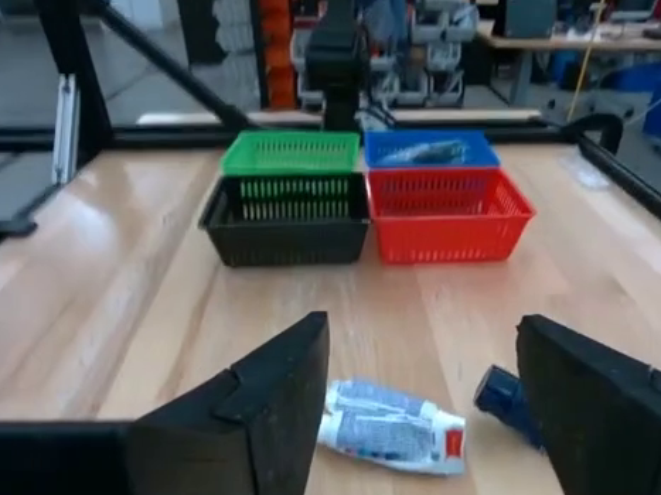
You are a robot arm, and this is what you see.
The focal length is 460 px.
From where the camera is, is the spot at pixel x=16, y=328 the more distant one compared to the spot at pixel x=466, y=355? Write 1 for yes and 0 for no. 1
Tell me the distance between the spot at pixel x=641, y=48 and the spot at pixel x=215, y=358. A rough figure will do. Don't use digits. two hundred forty-six centimetres
Give me the depth of the spot at pixel x=215, y=358. A rough figure will do. Don't use digits. thirty-five centimetres
farther from camera: the spot at pixel x=404, y=427 than the spot at pixel x=641, y=48? Write 1 for yes and 0 for no. 0
Compute the depth of the spot at pixel x=450, y=33 in camera coordinates. A rough figure will do. Don't use digits. one hundred ninety-eight centimetres
what's the real distance the spot at pixel x=404, y=427 to the spot at pixel x=450, y=33
A rough figure will do. Don't use digits. two hundred seven centimetres
From this vantage point, how far off is the spot at pixel x=289, y=381? A rough figure will do. Don't use digits. seven centimetres
